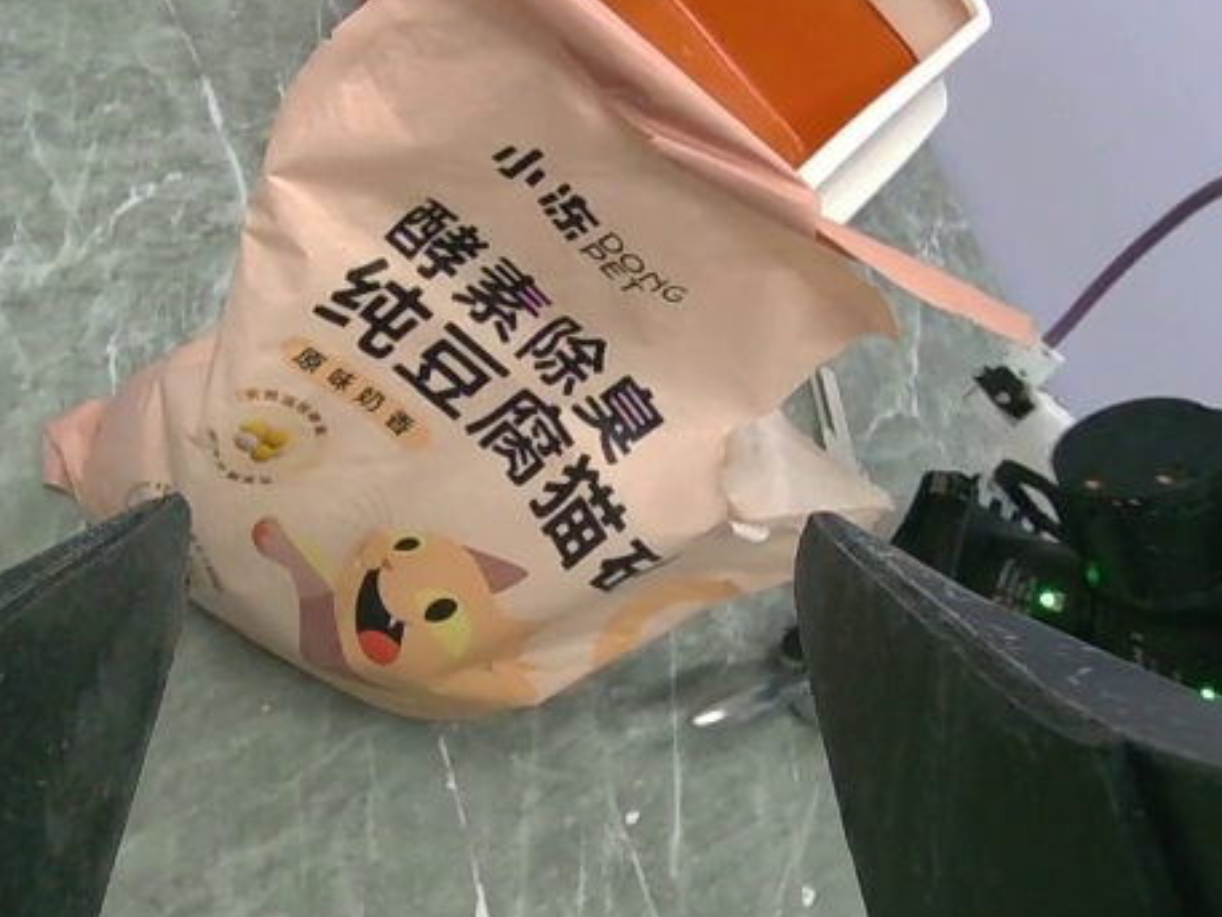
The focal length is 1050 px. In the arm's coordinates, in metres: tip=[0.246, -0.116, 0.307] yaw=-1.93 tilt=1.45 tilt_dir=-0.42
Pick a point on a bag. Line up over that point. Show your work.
Bag: at (466, 437)
Spot straight below the gripper: (90, 828)
Error right in the image ≈ 0.063 m
Error up in the image ≈ 0.103 m
Image right, in the arm's axes = (cos(yaw), sin(yaw)) = (cos(-1.93), sin(-1.93)) = (-0.352, -0.936)
Image up, in the arm's axes = (-sin(yaw), cos(yaw)) = (0.936, -0.352)
Move = error right · image right + error up · image up = 0.063 · (-0.352, -0.936) + 0.103 · (0.936, -0.352) = (0.074, -0.095) m
New position = tip + move = (0.246, -0.116) + (0.074, -0.095) = (0.320, -0.211) m
Length of the move = √(0.074² + (-0.095)²) = 0.120 m
Lined up already (within 0.02 m)? 0.120 ≥ 0.02, so no
